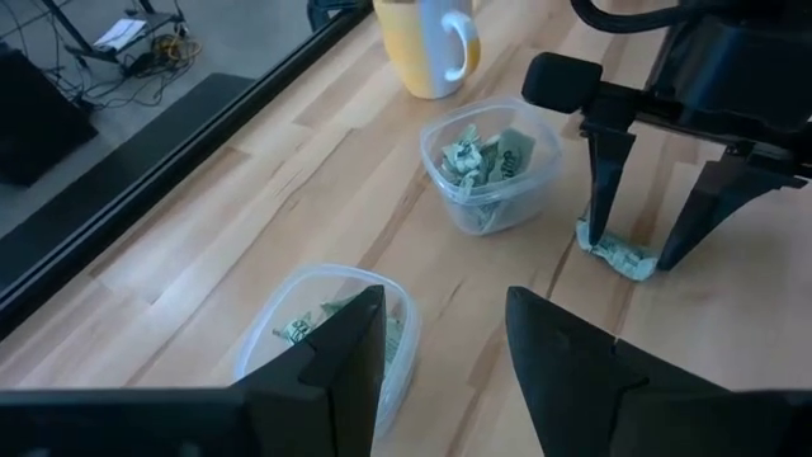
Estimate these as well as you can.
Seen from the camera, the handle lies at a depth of 13.0 inches.
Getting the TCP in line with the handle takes 1.1 inches to the right and 4.0 inches up.
